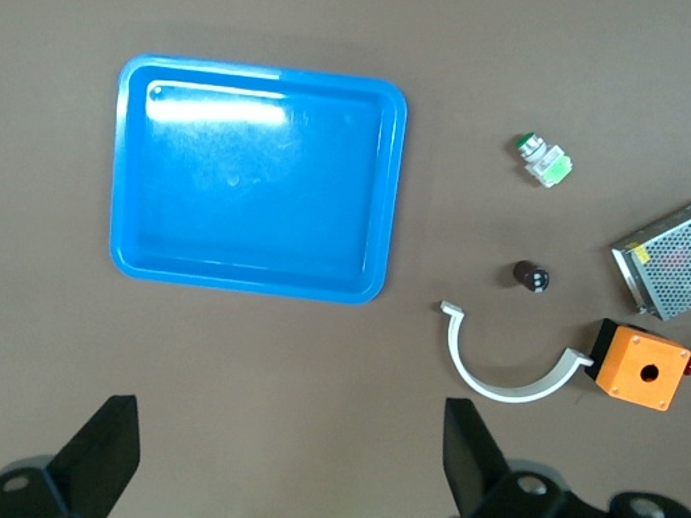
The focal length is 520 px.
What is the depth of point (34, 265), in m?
0.657
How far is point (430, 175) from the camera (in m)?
0.629
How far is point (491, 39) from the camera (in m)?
0.602
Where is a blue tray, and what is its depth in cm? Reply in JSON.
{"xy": [258, 172], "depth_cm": 63.2}
